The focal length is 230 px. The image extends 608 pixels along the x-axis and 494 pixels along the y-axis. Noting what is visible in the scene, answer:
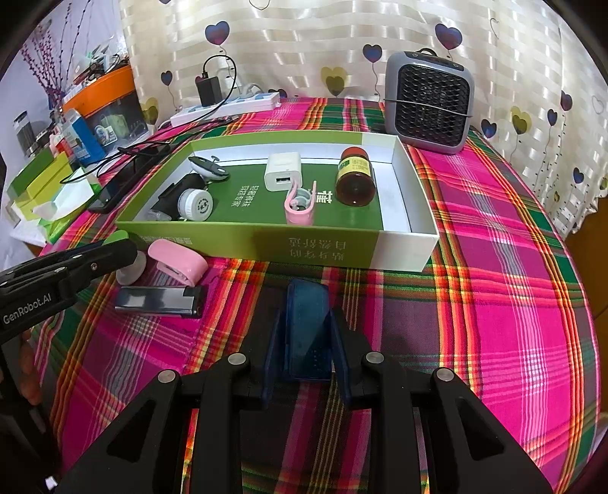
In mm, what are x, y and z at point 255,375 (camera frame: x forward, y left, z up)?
(72, 16, -42)

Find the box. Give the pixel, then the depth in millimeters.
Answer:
(266,243), 140 millimeters

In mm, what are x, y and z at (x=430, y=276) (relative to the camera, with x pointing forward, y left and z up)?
(139, -86, -14)

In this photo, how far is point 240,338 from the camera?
0.12 metres

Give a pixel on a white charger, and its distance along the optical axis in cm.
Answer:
(281,171), 19.1 cm

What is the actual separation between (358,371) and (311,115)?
15.79 inches

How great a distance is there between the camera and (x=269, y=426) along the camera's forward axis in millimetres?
93

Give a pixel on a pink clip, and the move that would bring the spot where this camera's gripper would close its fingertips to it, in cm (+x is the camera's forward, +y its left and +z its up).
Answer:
(300, 209), offset (4.2, 0.2, 7.0)

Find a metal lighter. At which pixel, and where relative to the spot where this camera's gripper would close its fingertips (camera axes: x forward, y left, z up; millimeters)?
(160, 300), offset (2, 94, 6)

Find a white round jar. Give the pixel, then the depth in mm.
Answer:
(196,205), 170 mm

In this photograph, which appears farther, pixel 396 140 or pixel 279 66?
pixel 279 66

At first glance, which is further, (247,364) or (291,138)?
(291,138)

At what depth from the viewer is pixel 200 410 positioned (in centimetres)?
5.1

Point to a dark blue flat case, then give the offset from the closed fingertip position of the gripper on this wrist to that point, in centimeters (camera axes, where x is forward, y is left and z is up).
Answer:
(308, 323), offset (-1.7, -0.2, 0.3)

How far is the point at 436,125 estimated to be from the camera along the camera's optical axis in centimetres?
22.2

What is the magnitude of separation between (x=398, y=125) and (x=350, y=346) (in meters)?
0.27

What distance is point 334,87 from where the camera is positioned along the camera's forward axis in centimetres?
42.4

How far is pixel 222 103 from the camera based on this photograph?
39.1 centimetres

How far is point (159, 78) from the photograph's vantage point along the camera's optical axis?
37.7cm

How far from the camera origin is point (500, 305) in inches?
4.65

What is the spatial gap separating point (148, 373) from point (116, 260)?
0.08m

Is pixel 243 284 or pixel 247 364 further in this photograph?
pixel 243 284

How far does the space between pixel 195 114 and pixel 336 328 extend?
0.52 metres
